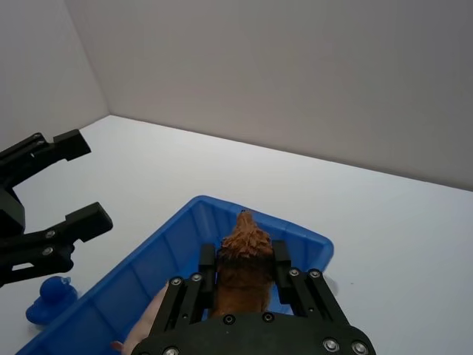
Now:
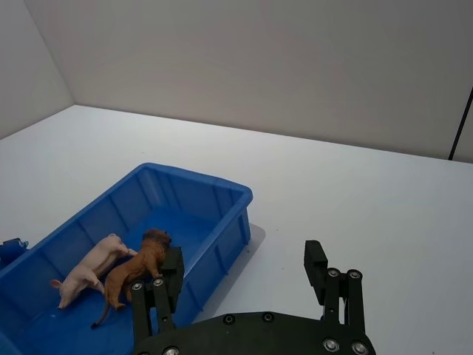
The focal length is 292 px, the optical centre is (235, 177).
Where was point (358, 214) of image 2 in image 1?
[450, 271]
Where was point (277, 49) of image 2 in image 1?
[346, 71]
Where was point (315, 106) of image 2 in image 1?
[384, 134]
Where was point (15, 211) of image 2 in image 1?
hidden
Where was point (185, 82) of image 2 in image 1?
[233, 100]
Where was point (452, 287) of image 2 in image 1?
out of view
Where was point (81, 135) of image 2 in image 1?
[118, 150]
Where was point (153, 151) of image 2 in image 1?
[196, 173]
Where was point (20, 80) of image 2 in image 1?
[59, 90]
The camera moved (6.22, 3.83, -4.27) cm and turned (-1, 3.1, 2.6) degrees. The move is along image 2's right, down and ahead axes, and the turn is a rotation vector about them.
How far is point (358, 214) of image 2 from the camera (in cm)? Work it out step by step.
Same point in image 1: (450, 271)
Lens distortion: small
With the camera's turn undone = (450, 271) rotated by (1, -3.1, -2.6) degrees = (429, 253)
Disparity in x = 429 - 358 = 71 px
Pixels from centre = 429 - 235 = 194 px
Depth = (focal length * move right - pixels from centre * move ahead) / disparity = (292 * 6.22 - 194 * (-4.27)) / 71 = (1816.24 - (-828.38)) / 71 = 2644.62 / 71 = 37.2 cm
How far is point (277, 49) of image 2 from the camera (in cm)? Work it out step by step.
Same point in image 1: (346, 71)
Lens distortion: small
With the camera's turn undone = (346, 71) rotated by (1, -3.1, -2.6) degrees = (324, 63)
Disparity in x = 324 - 277 = 47 px
Pixels from centre = 324 - 235 = 89 px
Depth = (focal length * move right - pixels from centre * move ahead) / disparity = (292 * 6.22 - 89 * (-4.27)) / 47 = (1816.24 - (-380.03)) / 47 = 2196.27 / 47 = 46.7 cm
